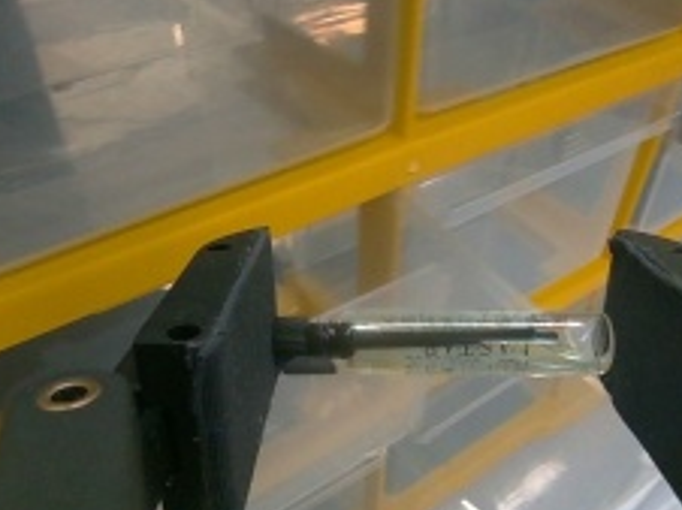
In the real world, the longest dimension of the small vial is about 4.8 cm.
